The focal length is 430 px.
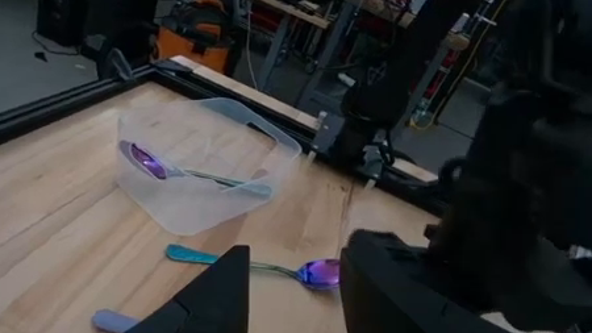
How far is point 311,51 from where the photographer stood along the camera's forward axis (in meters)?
3.393

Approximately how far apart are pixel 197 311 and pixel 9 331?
29.7cm

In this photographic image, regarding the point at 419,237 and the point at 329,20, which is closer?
the point at 419,237

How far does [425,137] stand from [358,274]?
3.708 m

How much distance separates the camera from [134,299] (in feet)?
1.129

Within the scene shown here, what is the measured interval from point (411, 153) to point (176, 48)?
1.796 m

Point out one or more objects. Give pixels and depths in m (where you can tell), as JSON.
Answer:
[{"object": "clear container", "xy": [213, 159]}, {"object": "teal-handled spoon", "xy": [259, 265], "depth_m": 0.444}]

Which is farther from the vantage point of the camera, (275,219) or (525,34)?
(275,219)

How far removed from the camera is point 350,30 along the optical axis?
271.5 centimetres

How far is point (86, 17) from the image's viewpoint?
2539 mm

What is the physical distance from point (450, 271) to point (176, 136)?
1.408 feet

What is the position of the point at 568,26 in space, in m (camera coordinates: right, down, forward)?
(0.154, -0.079, 0.259)

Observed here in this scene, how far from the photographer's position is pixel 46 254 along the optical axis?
0.344m

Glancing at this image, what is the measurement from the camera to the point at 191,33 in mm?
2469

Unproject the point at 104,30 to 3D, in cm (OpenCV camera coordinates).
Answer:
(-115.7, -81.7, 253.6)

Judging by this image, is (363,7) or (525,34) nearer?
(525,34)

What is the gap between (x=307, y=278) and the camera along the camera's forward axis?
44.7 cm

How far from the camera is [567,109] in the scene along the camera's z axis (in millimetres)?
243
